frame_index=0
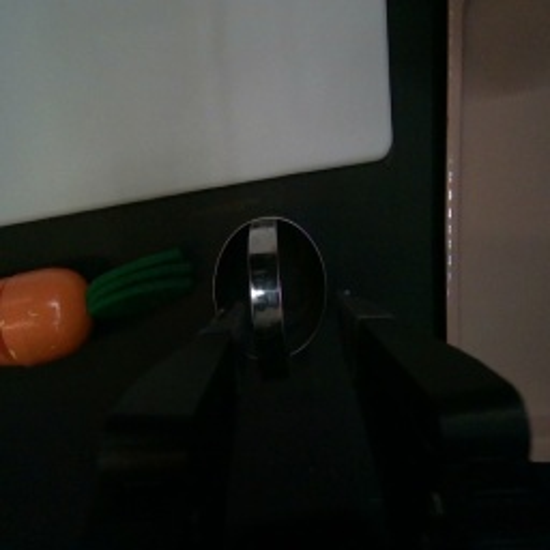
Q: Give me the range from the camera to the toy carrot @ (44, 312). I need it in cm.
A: Close to 16.9 centimeters.
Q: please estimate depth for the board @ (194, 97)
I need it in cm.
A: Roughly 18.6 centimeters.
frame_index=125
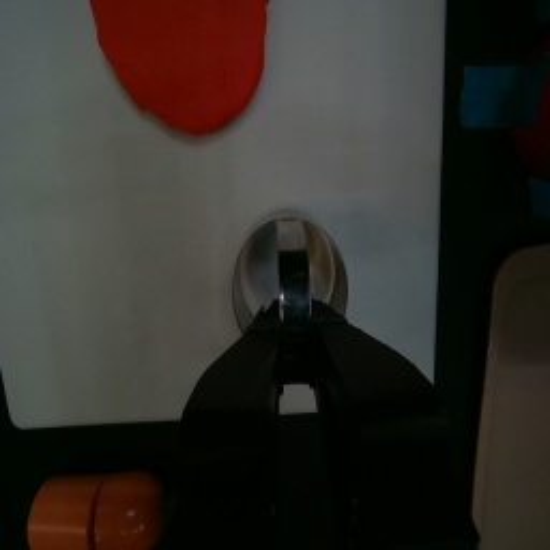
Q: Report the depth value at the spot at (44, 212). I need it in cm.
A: 20.5 centimeters or so.
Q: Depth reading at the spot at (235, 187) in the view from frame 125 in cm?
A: Close to 20.5 centimeters.
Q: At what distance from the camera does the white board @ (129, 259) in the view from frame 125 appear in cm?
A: Around 20.9 centimeters.
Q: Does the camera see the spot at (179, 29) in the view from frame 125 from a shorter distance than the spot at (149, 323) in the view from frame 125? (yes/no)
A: Yes
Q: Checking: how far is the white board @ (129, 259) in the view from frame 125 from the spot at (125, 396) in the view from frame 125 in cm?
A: Close to 6.8 centimeters.
